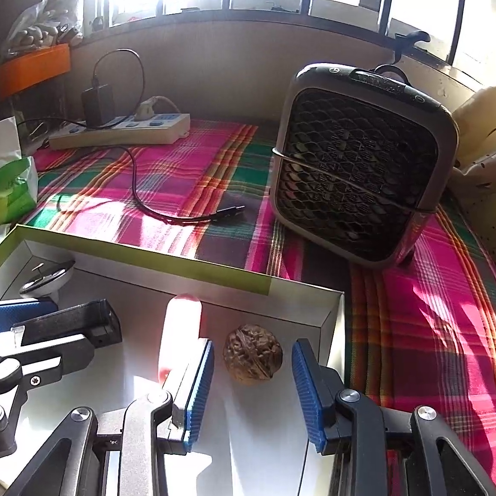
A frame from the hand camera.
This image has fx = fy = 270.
(1) If I stand where the camera is, which way do I move my hand to go from the white power strip to the walnut, right or left?
Solution: Right
(2) To bring the walnut horizontally closer to the white power strip, is moving it leftward in the image the wrong way?
Solution: No
(3) Sweeping your gaze down the frame from its upper edge, which would you notice first, the white power strip or the walnut?
Solution: The white power strip
(4) Cropping away the upper part of the picture bit by bit, which of the white power strip or the walnut is the last to remain?
Solution: The walnut
(5) Comparing closeness to the camera, which of these claims is a mistake: the white power strip is nearer or the walnut is nearer?
Solution: The white power strip is nearer
